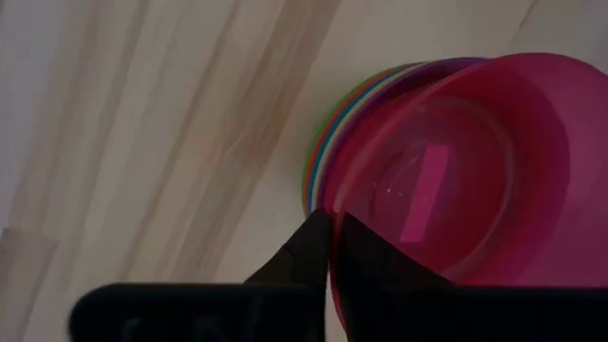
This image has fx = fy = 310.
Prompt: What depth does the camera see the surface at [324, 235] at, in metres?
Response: 0.083

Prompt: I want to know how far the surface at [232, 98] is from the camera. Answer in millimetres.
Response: 168

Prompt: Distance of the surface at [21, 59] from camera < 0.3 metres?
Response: Yes

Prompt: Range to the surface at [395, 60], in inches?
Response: 7.1

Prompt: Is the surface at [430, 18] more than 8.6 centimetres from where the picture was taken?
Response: Yes

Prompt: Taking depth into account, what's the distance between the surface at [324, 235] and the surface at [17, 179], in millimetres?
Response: 171

